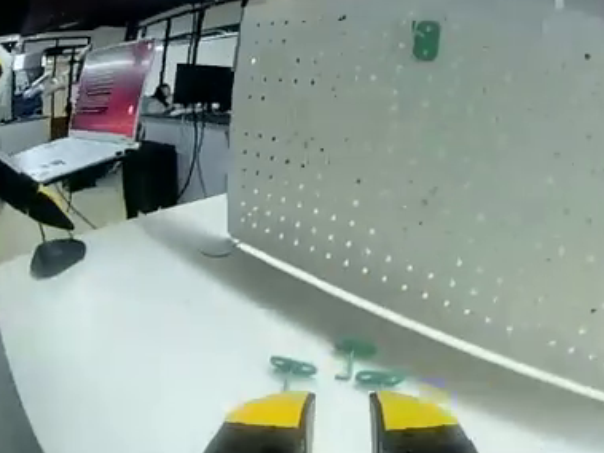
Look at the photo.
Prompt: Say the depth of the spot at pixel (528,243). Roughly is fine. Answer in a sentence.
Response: The spot at pixel (528,243) sits 0.26 meters from the camera.

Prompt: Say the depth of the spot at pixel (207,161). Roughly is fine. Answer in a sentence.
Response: The spot at pixel (207,161) sits 2.45 meters from the camera.

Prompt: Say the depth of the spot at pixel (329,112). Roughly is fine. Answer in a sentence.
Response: The spot at pixel (329,112) sits 0.37 meters from the camera.

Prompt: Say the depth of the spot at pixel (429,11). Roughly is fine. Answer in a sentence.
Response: The spot at pixel (429,11) sits 0.26 meters from the camera.

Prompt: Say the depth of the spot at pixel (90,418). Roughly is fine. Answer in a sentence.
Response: The spot at pixel (90,418) sits 0.21 meters from the camera.

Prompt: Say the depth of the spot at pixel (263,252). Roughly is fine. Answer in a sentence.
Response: The spot at pixel (263,252) sits 0.49 meters from the camera.

